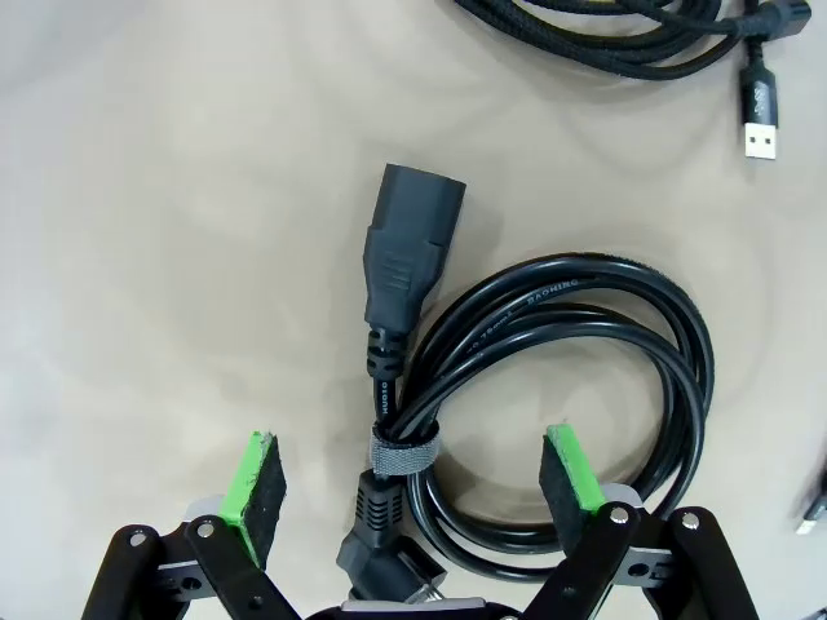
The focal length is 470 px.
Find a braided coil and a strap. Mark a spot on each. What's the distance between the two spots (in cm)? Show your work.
Braided coil: pixel (580, 39), depth ≈ 11.6 cm
Strap: pixel (403, 455), depth ≈ 13.9 cm
Gap in the image plane ≈ 13.5 cm
Depth gap = 13.9 - 11.6 = 2.3 cm
Distance = sqrt(gap in the image plane^2 + depth gap^2) = sqrt(13.5^2 + 2.3^2) = 13.7 cm
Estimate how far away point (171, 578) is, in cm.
8.7
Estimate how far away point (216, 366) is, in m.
0.150
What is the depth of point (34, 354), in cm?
14.5
